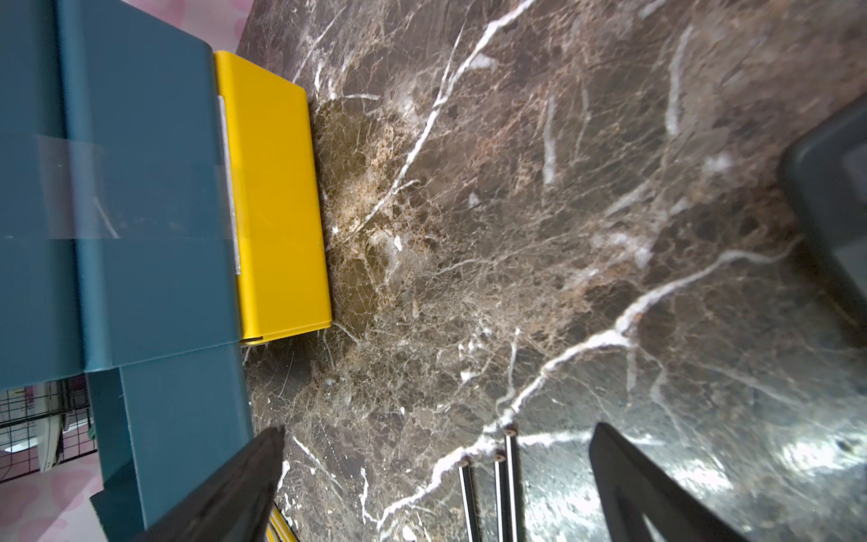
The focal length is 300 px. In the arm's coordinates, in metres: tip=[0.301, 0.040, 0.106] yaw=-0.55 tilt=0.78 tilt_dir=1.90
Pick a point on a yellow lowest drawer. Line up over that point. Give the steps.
Yellow lowest drawer: pixel (266, 134)
Going straight down, the gripper lands at: (536, 369)
Offset right in the image ≈ -0.195 m
Offset up in the image ≈ 0.154 m
Image right, in the arm's axes = (cos(yaw), sin(yaw)) = (cos(-0.55), sin(-0.55)) = (0.853, -0.523)
Image up, in the arm's axes = (-sin(yaw), cos(yaw)) = (0.523, 0.853)
Move = offset right * image right + offset up * image up = -0.195 * (0.853, -0.523) + 0.154 * (0.523, 0.853) = (-0.086, 0.233) m
Target = tip + move = (0.301, 0.040) + (-0.086, 0.233) = (0.215, 0.273) m
Length of the move = sqrt((-0.086)^2 + 0.233^2) = 0.248 m
Lined up to begin with (within 0.02 m)? 0.248 >= 0.02, so no
